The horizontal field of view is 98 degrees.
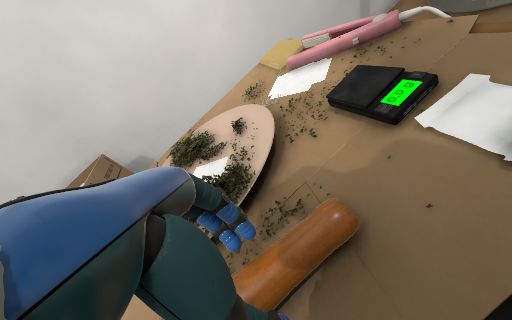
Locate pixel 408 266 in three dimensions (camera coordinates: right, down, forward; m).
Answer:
(0.096, 0.067, 0.140)

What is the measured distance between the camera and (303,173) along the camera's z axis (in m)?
0.240

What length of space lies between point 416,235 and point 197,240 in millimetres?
145

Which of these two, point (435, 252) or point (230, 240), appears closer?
point (435, 252)

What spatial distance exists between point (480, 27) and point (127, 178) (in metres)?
0.337

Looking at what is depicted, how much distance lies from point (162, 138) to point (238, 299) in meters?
0.576

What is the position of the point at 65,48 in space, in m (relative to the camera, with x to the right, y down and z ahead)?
(-0.388, -0.227, 0.452)

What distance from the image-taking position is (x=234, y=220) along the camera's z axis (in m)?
0.177

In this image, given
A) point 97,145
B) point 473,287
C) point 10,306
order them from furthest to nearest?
1. point 97,145
2. point 473,287
3. point 10,306

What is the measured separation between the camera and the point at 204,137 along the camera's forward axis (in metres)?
0.422

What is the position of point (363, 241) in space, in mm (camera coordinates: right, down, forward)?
(80, 60, 164)

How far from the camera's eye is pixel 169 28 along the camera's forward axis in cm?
50.0

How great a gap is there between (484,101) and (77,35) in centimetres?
63.8

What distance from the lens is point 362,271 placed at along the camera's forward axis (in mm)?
154

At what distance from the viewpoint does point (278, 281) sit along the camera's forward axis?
154mm

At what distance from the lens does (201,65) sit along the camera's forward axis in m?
0.557

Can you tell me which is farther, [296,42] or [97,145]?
[97,145]

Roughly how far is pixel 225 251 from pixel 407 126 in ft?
0.711

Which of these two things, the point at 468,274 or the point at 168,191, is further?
the point at 468,274

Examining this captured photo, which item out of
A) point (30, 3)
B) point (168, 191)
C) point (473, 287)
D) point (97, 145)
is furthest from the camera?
point (97, 145)

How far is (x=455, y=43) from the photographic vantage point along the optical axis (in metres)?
0.223

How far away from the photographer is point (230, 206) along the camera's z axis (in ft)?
0.569

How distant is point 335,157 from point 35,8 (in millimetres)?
595
